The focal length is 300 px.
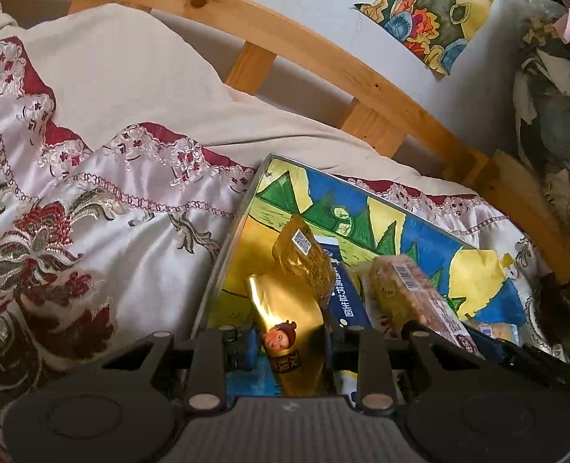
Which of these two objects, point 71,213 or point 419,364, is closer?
point 419,364

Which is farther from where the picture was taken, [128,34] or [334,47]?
[334,47]

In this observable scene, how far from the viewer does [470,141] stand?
572mm

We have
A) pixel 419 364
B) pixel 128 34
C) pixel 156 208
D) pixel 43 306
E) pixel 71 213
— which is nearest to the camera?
pixel 419 364

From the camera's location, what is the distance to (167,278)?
17.7cm

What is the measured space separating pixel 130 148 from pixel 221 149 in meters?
0.098

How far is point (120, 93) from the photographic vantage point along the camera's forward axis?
23.7 cm

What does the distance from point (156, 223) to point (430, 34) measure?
22.02 inches

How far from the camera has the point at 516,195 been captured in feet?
1.585

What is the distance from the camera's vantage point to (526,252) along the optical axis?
0.356 metres

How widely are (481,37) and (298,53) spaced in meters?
0.428

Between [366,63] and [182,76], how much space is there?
1.055ft

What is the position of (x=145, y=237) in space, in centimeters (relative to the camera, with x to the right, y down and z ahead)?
(-9.7, 0.4, 18.9)

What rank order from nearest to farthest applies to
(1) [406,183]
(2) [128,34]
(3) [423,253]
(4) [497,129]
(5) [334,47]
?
1. (2) [128,34]
2. (3) [423,253]
3. (5) [334,47]
4. (1) [406,183]
5. (4) [497,129]

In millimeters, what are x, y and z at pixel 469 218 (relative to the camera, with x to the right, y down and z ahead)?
(299, -24, 413)

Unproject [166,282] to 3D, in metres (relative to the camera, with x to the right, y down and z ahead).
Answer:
(-0.075, 0.032, 0.175)

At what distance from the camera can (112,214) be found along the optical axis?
183 millimetres

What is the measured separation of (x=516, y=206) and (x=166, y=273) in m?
0.642

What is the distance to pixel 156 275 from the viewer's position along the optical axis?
17.4 cm

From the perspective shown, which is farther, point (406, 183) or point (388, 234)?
point (406, 183)

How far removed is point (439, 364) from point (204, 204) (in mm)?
218

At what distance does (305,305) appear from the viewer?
125mm

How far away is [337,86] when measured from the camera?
15.93 inches
